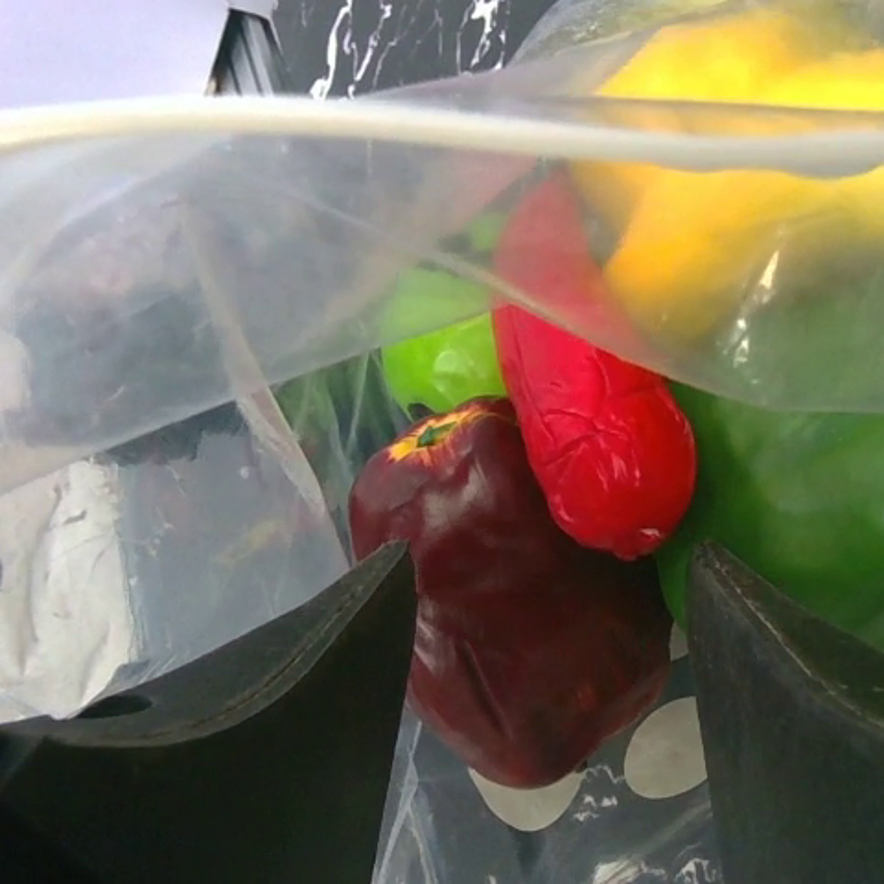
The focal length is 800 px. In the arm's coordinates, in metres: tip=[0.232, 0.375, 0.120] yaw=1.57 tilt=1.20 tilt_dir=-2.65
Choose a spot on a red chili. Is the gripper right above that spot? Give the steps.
Red chili: pixel (604, 424)
Where the gripper would land: (587, 542)
Error right in the picture ≈ 0.017 m
Error up in the picture ≈ 0.022 m
Picture right, in the arm's axes = (cos(yaw), sin(yaw)) = (cos(1.57), sin(1.57)) = (0.001, 1.000)
Picture up, in the arm's axes = (-sin(yaw), cos(yaw)) = (-1.000, 0.001)
Move = error right × picture right + error up × picture up = 0.017 × (0.001, 1.000) + 0.022 × (-1.000, 0.001) = (-0.022, 0.017) m
New position = tip + move = (0.232, 0.375) + (-0.022, 0.017) = (0.210, 0.392) m
Length of the move = √((-0.022)² + 0.017²) = 0.028 m
Lined up (within 0.02 m)? 0.028 ≥ 0.02, so no
